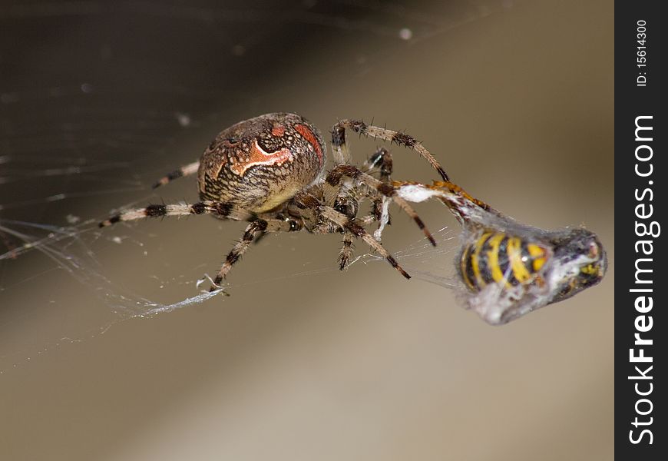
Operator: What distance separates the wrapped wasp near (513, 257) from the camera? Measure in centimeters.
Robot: Depth: 6.0 cm.
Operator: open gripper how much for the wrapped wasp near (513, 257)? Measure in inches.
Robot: Looks like 0.3 in.
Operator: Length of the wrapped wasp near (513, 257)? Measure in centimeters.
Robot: around 1.5 cm
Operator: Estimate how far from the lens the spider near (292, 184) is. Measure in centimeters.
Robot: Maybe 7.3 cm.
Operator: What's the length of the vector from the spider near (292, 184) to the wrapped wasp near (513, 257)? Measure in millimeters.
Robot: Just about 21 mm.
